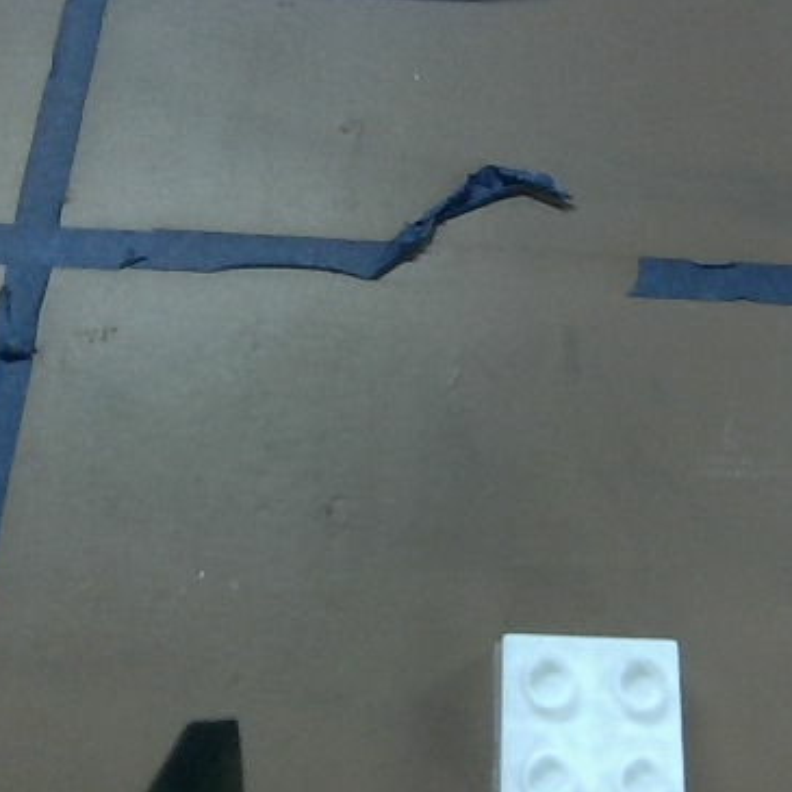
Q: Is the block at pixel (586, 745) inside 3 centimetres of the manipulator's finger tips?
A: yes
